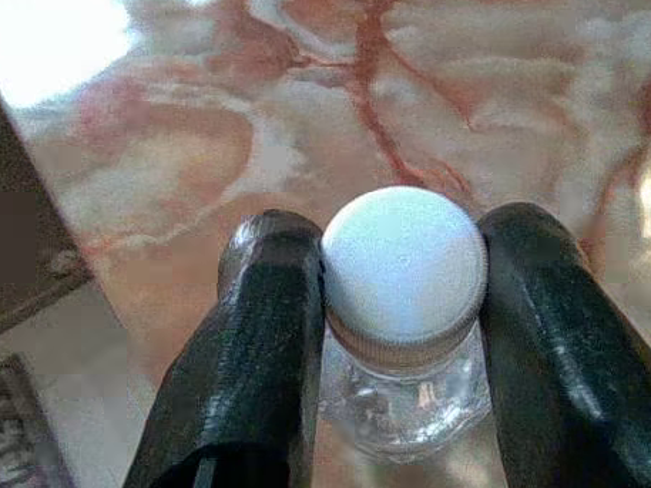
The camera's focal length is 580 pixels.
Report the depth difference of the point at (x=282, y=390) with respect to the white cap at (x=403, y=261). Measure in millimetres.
-30 millimeters
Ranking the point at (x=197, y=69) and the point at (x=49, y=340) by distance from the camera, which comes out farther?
the point at (x=49, y=340)
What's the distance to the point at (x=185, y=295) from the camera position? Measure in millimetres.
224 millimeters
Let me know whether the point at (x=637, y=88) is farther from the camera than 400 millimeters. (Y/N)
N
